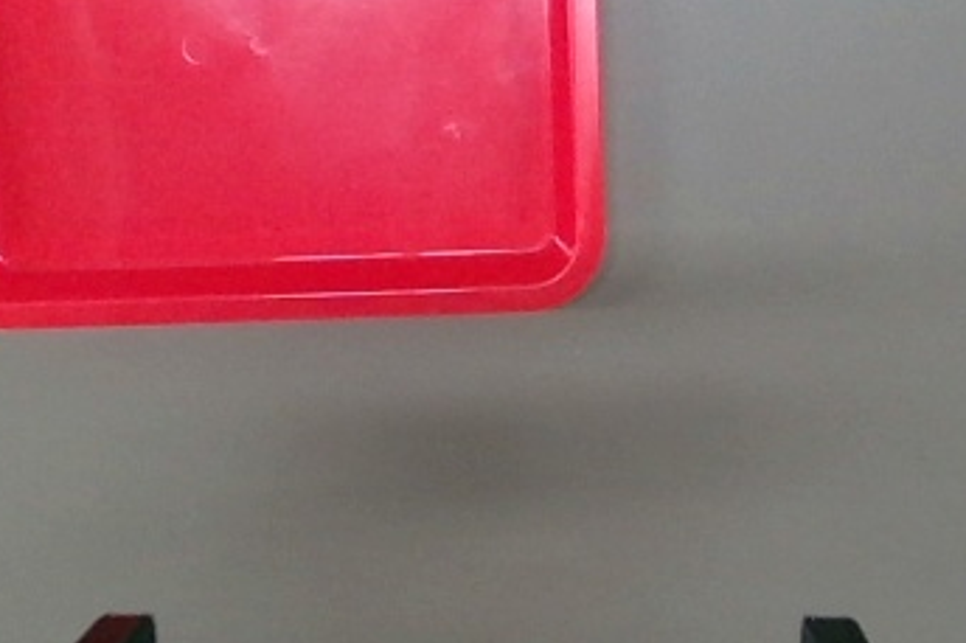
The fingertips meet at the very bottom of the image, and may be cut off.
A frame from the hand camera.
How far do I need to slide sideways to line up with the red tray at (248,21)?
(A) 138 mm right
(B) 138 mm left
B
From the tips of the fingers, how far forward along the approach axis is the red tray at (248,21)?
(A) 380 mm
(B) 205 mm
A
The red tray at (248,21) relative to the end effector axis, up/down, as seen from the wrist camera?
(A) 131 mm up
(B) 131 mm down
A
